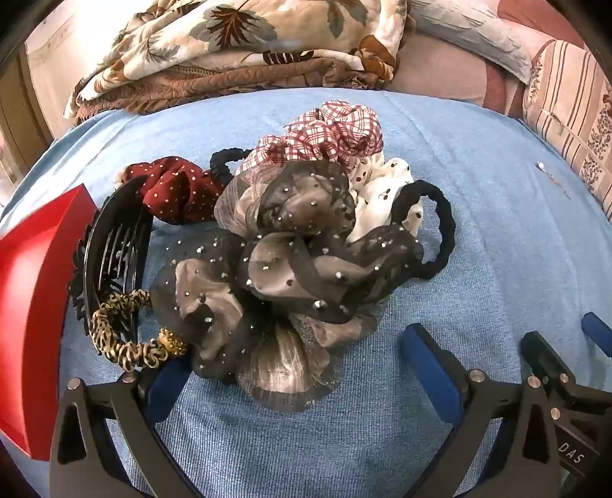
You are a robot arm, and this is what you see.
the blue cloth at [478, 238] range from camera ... 5.3 inches
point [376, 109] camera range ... 10.3 inches
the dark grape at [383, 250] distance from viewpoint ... Not in this picture
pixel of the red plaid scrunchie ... [333, 134]
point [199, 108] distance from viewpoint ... 11.7 inches
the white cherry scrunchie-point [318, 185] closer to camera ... Point [318, 185]
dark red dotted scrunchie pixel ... [172, 192]
